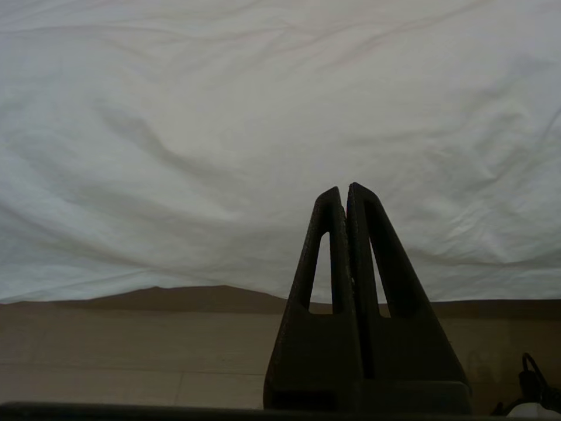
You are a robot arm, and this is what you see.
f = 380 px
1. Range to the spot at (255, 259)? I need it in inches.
14.6
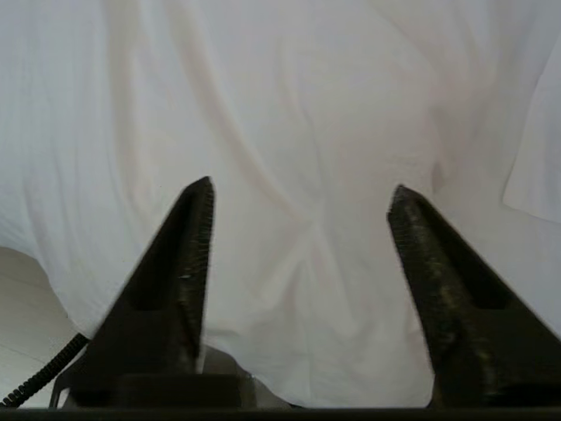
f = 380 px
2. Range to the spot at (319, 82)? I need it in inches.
8.9
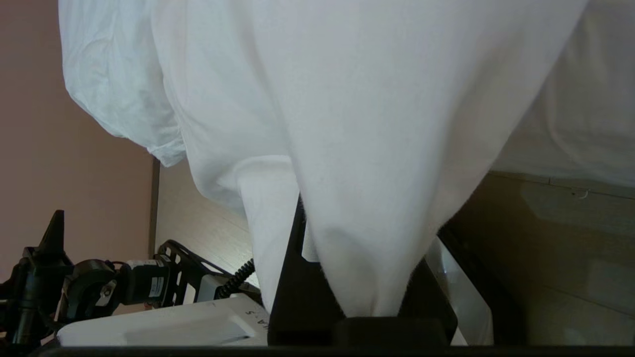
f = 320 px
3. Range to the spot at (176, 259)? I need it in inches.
24.5
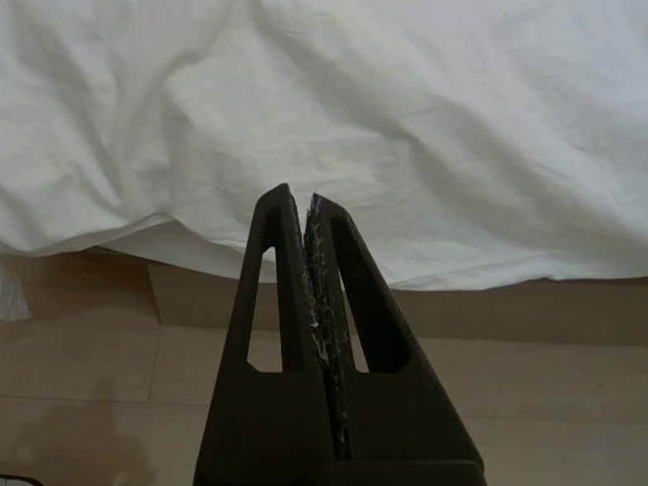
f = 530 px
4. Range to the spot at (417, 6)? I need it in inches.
14.5
